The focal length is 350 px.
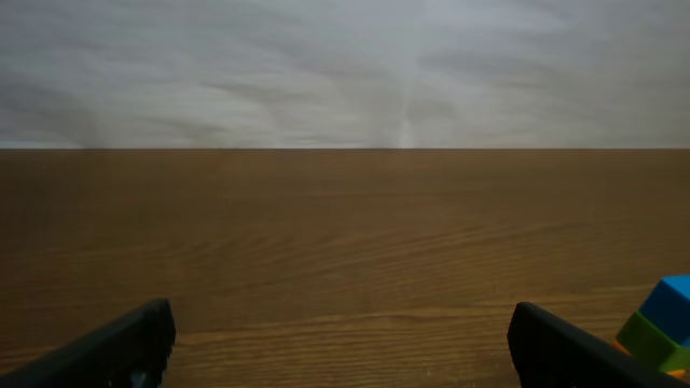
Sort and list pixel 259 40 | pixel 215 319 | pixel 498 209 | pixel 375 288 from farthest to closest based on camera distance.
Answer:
pixel 259 40 > pixel 498 209 > pixel 375 288 > pixel 215 319

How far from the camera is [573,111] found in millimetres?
711

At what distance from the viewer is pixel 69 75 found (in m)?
0.52

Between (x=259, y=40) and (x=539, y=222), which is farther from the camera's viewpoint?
(x=259, y=40)

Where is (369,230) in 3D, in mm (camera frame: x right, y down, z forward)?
(41, 45, 443)

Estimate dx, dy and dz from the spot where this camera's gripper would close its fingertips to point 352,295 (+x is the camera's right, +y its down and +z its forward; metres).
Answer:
(0.014, 0.064, 0.249)

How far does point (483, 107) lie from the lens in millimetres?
671

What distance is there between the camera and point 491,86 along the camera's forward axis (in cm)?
65.2

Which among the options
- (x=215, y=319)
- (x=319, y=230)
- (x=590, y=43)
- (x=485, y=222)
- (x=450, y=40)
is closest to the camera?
(x=215, y=319)

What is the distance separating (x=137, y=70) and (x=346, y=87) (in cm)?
33.3

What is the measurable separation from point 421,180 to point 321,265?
268mm

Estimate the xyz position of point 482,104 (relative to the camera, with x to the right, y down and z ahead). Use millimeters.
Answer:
(279, -174, 668)

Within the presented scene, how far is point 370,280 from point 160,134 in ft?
1.48

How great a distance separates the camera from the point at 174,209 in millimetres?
449

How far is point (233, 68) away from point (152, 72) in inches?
4.85

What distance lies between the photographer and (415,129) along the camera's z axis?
0.67 metres

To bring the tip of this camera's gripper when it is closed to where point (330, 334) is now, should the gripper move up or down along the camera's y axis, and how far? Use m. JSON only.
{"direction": "down", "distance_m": 0.086}

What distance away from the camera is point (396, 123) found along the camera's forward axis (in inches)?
25.96

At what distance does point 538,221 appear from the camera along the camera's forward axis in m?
0.49

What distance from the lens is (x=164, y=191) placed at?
48.4cm

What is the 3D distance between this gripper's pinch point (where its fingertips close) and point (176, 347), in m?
0.24

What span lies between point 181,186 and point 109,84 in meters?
0.21

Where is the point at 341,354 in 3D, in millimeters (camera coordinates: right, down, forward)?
(3, 132, 288)

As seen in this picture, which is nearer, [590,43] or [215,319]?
[215,319]

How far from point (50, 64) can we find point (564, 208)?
0.80 metres

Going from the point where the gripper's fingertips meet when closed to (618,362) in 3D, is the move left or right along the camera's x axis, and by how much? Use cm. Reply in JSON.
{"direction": "right", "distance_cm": 5.2}

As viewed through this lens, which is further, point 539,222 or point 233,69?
point 233,69
